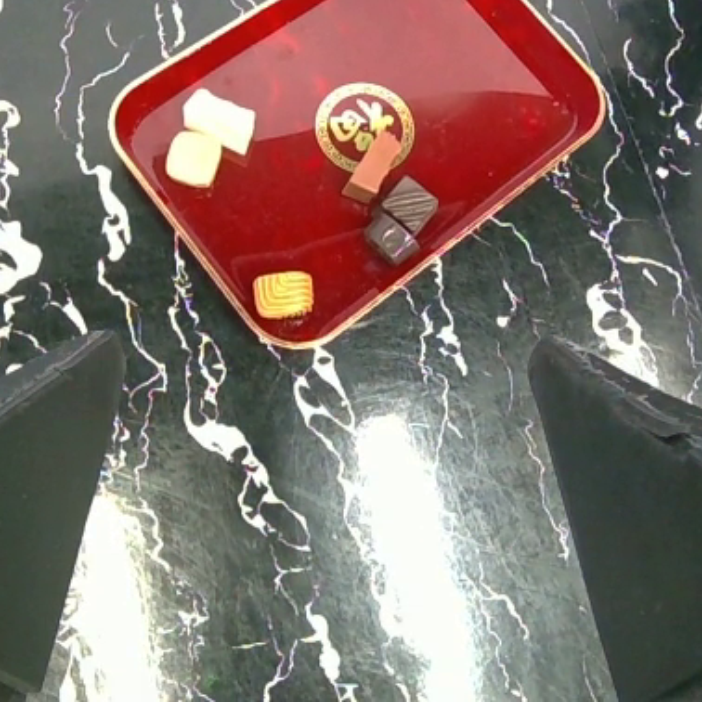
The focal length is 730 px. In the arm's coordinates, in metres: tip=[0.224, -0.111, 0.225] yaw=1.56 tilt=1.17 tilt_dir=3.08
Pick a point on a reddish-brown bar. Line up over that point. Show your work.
Reddish-brown bar: pixel (372, 169)
Where the gripper would land: (279, 430)
Error right in the image ~ 0.042 m
Error up in the image ~ 0.129 m
Image right, in the arm's axes = (cos(yaw), sin(yaw)) = (cos(1.56), sin(1.56)) = (0.011, 1.000)
Image up, in the arm's axes = (-sin(yaw), cos(yaw)) = (-1.000, 0.011)
Move = error right * image right + error up * image up = 0.042 * (0.011, 1.000) + 0.129 * (-1.000, 0.011) = (-0.129, 0.043) m
Target = tip + move = (0.224, -0.111) + (-0.129, 0.043) = (0.095, -0.068) m
Distance to move = sqrt((-0.129)**2 + 0.043**2) = 0.136 m
Already lined up (within 0.02 m)? 0.136 >= 0.02, so no
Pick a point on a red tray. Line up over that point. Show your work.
Red tray: pixel (483, 54)
Where the gripper would land: (279, 430)
Error right in the image ~ 0.111 m
Error up in the image ~ 0.216 m
Image right, in the arm's axes = (cos(yaw), sin(yaw)) = (cos(1.56), sin(1.56)) = (0.011, 1.000)
Image up, in the arm's axes = (-sin(yaw), cos(yaw)) = (-1.000, 0.011)
Move = error right * image right + error up * image up = 0.111 * (0.011, 1.000) + 0.216 * (-1.000, 0.011) = (-0.215, 0.113) m
Target = tip + move = (0.224, -0.111) + (-0.215, 0.113) = (0.009, 0.002) m
Distance to move = sqrt((-0.215)**2 + 0.113**2) = 0.243 m
Already lined up (within 0.02 m)? 0.243 >= 0.02, so no
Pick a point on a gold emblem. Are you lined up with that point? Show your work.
Gold emblem: pixel (351, 123)
Where the gripper would land: (279, 430)
Error right in the image ~ 0.033 m
Error up in the image ~ 0.165 m
Image right, in the arm's axes = (cos(yaw), sin(yaw)) = (cos(1.56), sin(1.56)) = (0.011, 1.000)
Image up, in the arm's axes = (-sin(yaw), cos(yaw)) = (-1.000, 0.011)
Move = error right * image right + error up * image up = 0.033 * (0.011, 1.000) + 0.165 * (-1.000, 0.011) = (-0.165, 0.035) m
Target = tip + move = (0.224, -0.111) + (-0.165, 0.035) = (0.059, -0.076) m
Distance to move = sqrt((-0.165)**2 + 0.035**2) = 0.169 m
Lined up (within 0.02 m)? 0.169 >= 0.02, so no
